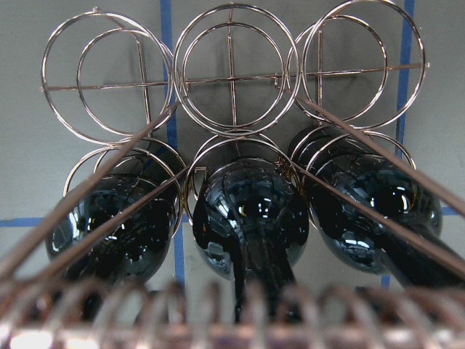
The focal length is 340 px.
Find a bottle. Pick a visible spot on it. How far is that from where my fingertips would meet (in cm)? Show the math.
Where the fingertips would meet: pixel (259, 298), depth ~ 16.0 cm
Bottle: pixel (251, 217), depth ~ 17.5 cm
Ahead = object depth - fingertip depth = 17.5 - 16.0 = 1.5 cm
Right of the fingertips ~ -0.3 cm
Down from the fingertips ~ -3.6 cm
Straight-line distance = sqrt(ahead**2 + right**2 + down**2) = sqrt(1.5**2 + (-0.3)**2 + (-3.6)**2) = 3.9 cm
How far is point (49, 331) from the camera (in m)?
0.113
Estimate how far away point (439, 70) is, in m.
0.339
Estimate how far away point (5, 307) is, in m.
0.118
